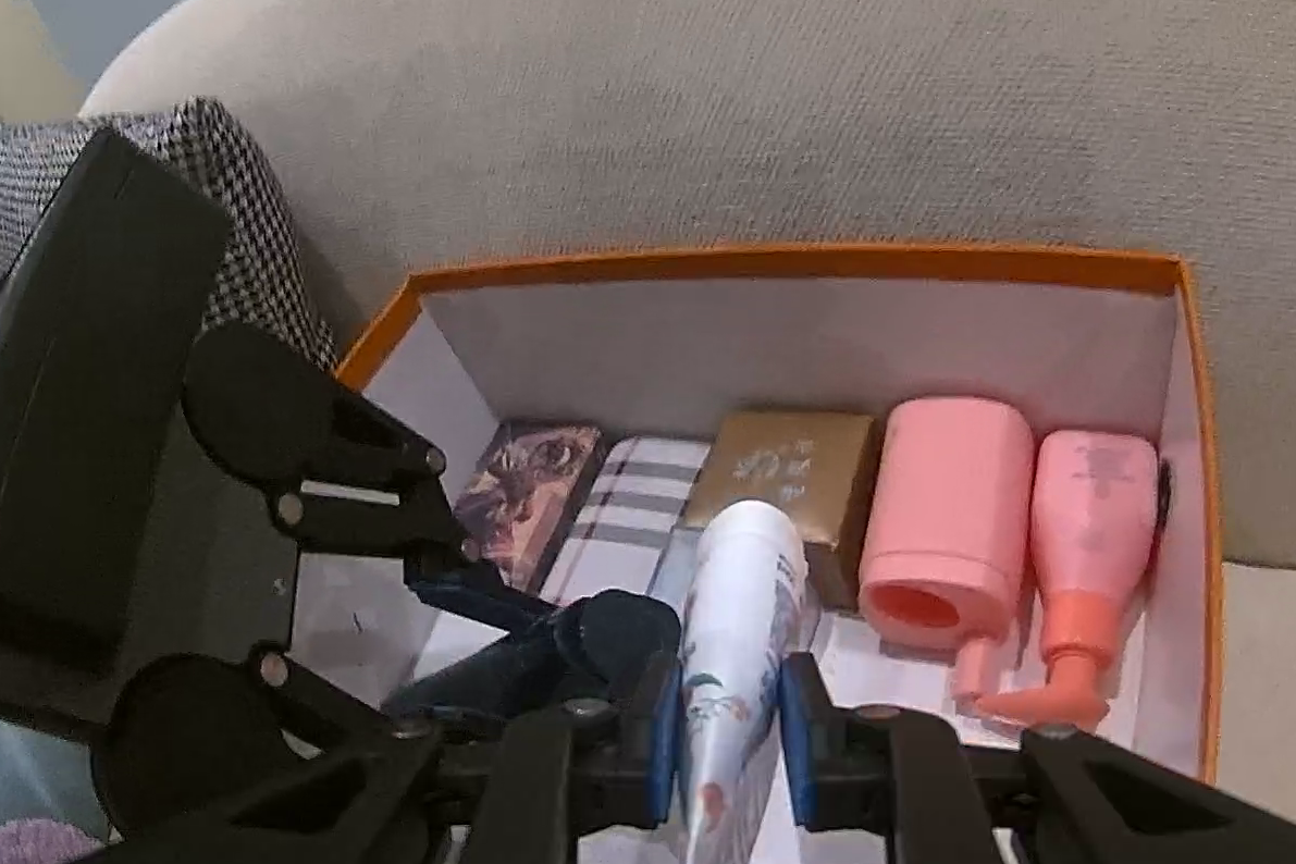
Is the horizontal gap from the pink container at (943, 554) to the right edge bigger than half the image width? no
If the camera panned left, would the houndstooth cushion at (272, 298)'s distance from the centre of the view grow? no
